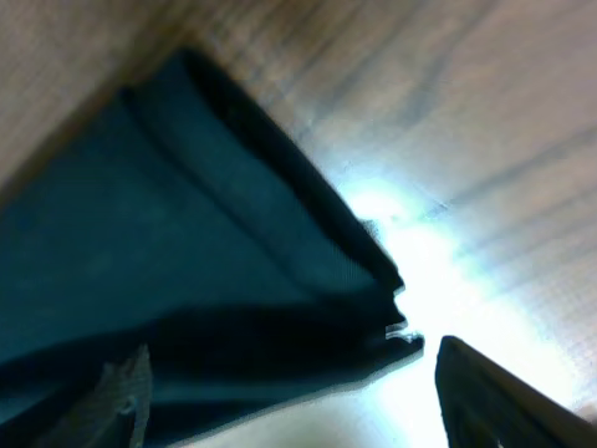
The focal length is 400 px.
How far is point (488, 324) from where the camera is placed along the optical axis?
0.594 ft

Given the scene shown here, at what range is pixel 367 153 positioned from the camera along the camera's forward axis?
14.2 centimetres

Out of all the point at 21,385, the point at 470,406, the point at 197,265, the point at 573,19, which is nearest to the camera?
the point at 470,406

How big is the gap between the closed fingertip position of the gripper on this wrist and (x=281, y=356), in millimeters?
88

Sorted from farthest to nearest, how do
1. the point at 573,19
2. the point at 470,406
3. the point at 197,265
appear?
the point at 197,265 > the point at 573,19 > the point at 470,406

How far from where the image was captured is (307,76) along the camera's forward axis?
12.9 cm

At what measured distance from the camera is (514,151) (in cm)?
14.4

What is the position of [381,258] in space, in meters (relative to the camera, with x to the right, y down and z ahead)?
(0.033, 0.014, 0.162)

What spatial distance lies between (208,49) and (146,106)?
0.027m

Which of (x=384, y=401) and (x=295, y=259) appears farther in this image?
(x=384, y=401)

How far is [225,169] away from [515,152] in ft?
0.337

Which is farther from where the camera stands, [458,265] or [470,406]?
[458,265]

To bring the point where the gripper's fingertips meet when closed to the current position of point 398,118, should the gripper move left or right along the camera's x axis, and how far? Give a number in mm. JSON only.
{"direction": "right", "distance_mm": 36}

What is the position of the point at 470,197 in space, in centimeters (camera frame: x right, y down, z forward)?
(6.4, -1.0, 15.2)

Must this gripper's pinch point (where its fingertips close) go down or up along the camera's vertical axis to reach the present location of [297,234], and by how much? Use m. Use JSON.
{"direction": "up", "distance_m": 0.030}

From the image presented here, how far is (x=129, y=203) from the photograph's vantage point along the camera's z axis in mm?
145

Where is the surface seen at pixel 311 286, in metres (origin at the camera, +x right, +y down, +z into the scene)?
(0.005, 0.026, 0.165)

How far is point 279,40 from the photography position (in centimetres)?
12.4

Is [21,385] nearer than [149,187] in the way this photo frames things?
No

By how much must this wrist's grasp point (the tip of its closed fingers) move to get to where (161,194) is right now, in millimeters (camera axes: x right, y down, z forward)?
(-47, -45, 49)

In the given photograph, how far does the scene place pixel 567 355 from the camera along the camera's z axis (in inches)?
7.60

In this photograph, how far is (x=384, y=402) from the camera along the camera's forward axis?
0.203m

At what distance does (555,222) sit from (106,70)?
17.1cm

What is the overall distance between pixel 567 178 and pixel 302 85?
0.104 meters

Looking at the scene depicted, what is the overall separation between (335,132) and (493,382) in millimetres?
92

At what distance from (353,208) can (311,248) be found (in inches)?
0.87

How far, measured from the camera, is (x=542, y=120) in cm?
13.9
